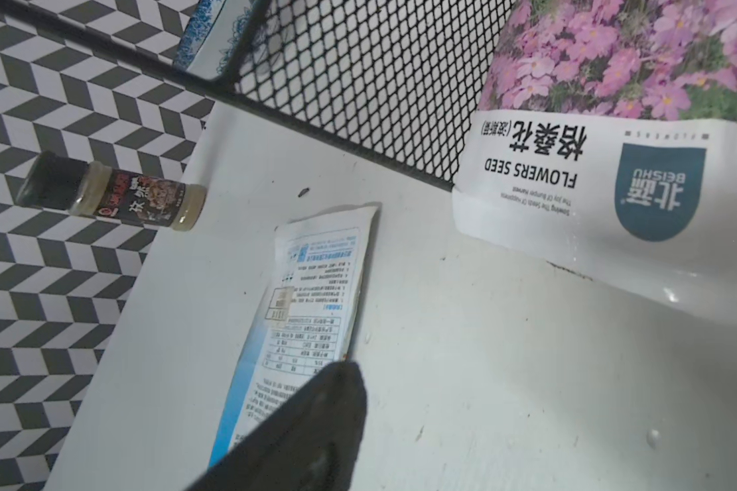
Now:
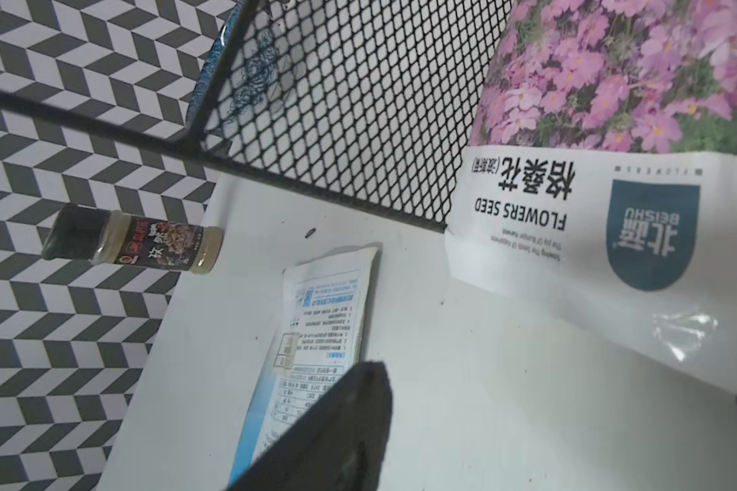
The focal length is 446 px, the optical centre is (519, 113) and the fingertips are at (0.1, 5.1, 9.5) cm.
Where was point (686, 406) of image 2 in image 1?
[681, 349]
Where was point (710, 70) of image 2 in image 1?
[719, 47]
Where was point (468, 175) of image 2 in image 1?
[477, 138]
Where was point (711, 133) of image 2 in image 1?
[718, 102]
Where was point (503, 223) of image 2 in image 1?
[513, 182]
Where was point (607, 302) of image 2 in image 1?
[613, 252]
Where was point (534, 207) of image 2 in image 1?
[545, 166]
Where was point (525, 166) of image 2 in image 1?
[536, 129]
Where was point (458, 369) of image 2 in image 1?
[458, 320]
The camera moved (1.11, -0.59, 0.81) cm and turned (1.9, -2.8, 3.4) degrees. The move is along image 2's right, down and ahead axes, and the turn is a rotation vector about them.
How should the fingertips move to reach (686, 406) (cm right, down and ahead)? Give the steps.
In image 1: (681, 349)
Lens distortion: small
With the camera's turn undone = (681, 349) rotated by (-1.9, 2.8, -3.4) degrees = (724, 362)
Disparity in y = 362 − 406 = -44 px
Pixels from centre = 362 − 113 = 249 px
Depth = (focal length × move down − pixels from centre × move ahead) / disparity = (446 × (-0.59) − 249 × 0.81) / (-44) = (-263.14 − 201.69) / (-44) = -464.83 / (-44) = 10.6 cm
Right of the camera ≈ 3.9 cm
Down from the camera ≈ 6.5 cm
Offset = (right, down, depth) − fingertips = (3.9, 6.5, 10.6) − (0.1, 5.1, 9.5) = (3.8, 1.4, 1.1) cm
Between the fingers? maybe
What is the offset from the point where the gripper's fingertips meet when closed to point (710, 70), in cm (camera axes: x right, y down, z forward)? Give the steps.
In image 1: (719, 47)
Lens distortion: small
With the camera's turn undone = (719, 47) rotated by (-1.9, 2.8, -3.4) degrees = (741, 48)
Disparity in x = 741 − 710 = 31 px
Pixels from centre = 741 − 519 = 222 px
Depth = (focal length × move right − pixels from centre × move ahead) / disparity = (446 × 1.11 − 222 × 0.81) / 31 = (495.06 − 179.82) / 31 = 315.24 / 31 = 10.2 cm
Right of the camera = (x − centre x) × depth / focal length = (710 − 519) × 10.2 / 446 = 4.4 cm
Down from the camera = (y − centre y) × depth / focal length = (70 − 113) × 10.2 / 446 = -1.0 cm
Offset = (right, down, depth) − fingertips = (4.4, -1.0, 10.2) − (0.1, 5.1, 9.5) = (4.3, -6.1, 0.7) cm
Between the fingers? no
